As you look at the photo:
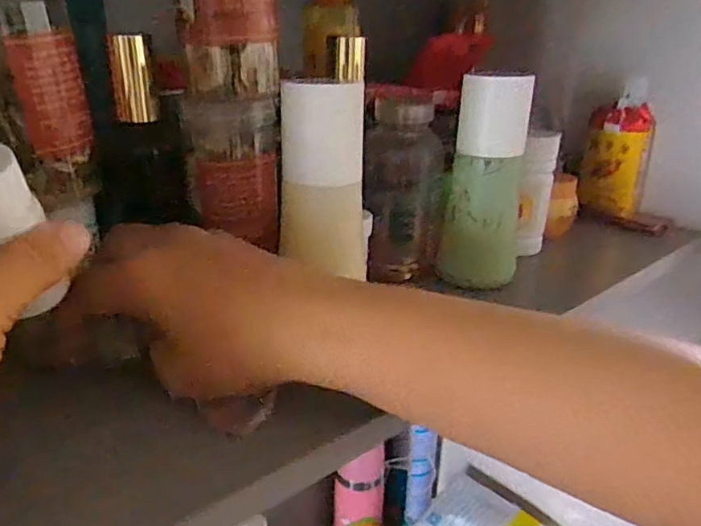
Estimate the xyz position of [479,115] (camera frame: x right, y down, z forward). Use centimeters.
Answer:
(8.0, -9.1, 36.5)

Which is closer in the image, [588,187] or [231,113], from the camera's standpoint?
[231,113]

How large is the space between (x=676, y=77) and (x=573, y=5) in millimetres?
121

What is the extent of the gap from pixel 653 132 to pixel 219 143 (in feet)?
1.311

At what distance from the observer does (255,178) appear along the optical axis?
349 mm

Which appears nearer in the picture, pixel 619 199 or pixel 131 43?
pixel 131 43

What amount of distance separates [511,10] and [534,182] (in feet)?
0.831

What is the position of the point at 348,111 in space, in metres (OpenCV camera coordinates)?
(-0.002, -0.077, 0.298)

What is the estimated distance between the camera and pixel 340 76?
39.8cm

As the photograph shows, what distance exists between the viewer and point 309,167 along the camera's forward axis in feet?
0.975

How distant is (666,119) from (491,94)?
255mm

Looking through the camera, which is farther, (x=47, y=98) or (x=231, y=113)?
(x=231, y=113)

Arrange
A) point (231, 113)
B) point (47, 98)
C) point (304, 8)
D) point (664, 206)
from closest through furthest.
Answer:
point (47, 98), point (231, 113), point (304, 8), point (664, 206)

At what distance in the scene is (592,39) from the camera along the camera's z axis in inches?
22.06

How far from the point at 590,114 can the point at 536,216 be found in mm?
158

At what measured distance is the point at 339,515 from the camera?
29.33 inches

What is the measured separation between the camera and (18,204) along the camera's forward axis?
203 mm

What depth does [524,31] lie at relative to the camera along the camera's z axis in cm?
60.2

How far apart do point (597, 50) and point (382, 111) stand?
0.299 metres

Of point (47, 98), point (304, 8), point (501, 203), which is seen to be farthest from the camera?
point (304, 8)

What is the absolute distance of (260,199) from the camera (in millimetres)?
352

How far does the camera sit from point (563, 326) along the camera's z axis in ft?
0.808

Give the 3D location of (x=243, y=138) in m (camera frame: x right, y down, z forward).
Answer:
(-0.064, -0.074, 0.341)
